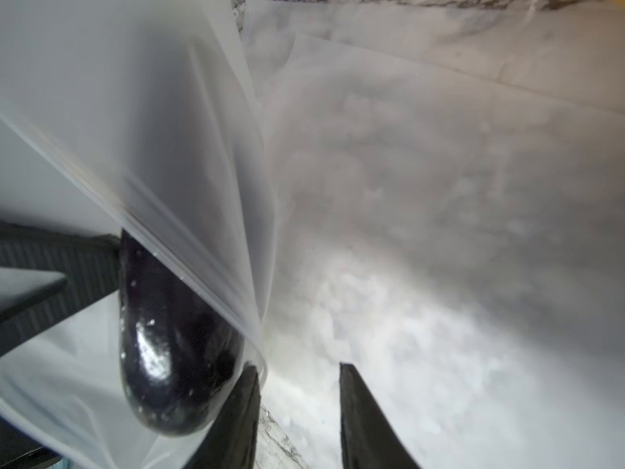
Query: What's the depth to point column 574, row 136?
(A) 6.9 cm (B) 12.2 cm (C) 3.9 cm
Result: B
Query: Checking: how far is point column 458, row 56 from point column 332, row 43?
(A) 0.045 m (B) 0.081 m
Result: B
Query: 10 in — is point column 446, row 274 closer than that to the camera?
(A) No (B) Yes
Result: B
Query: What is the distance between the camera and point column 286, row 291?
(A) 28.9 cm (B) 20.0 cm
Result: B
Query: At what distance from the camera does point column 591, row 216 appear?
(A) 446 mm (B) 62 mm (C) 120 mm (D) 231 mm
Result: C
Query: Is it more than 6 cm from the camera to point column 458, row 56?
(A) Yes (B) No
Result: A
